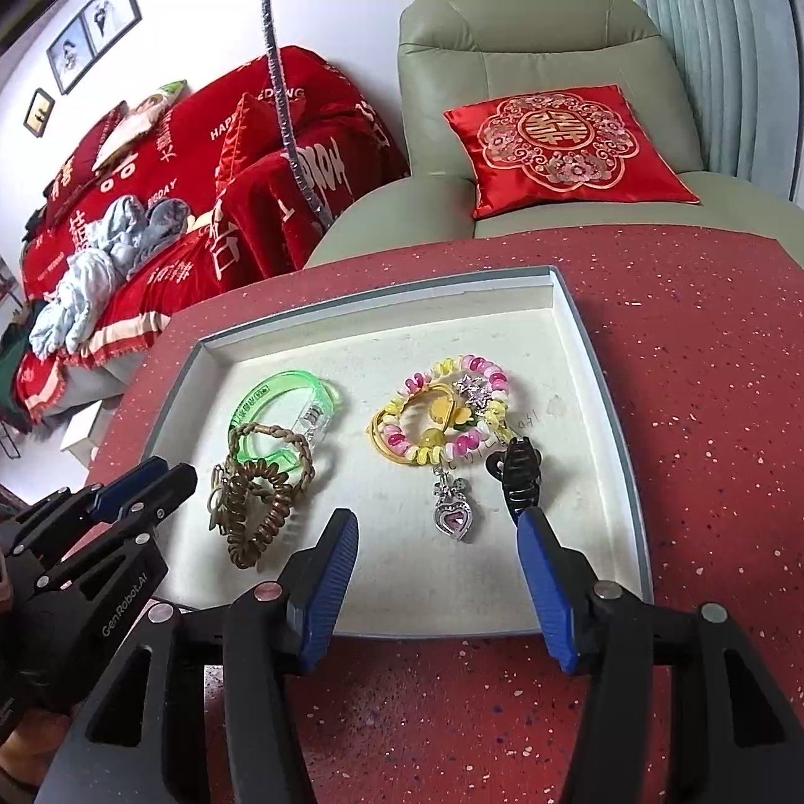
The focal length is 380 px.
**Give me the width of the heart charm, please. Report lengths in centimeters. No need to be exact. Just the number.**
2

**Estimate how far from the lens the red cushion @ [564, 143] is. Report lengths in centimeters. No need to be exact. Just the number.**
51

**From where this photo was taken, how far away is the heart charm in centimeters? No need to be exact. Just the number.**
18

